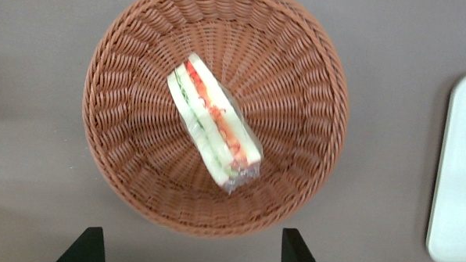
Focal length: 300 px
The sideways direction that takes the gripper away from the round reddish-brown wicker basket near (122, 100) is right.
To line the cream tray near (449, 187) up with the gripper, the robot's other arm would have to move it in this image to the left.
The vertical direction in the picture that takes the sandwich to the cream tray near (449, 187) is down.
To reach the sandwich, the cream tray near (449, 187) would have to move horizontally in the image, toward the left.
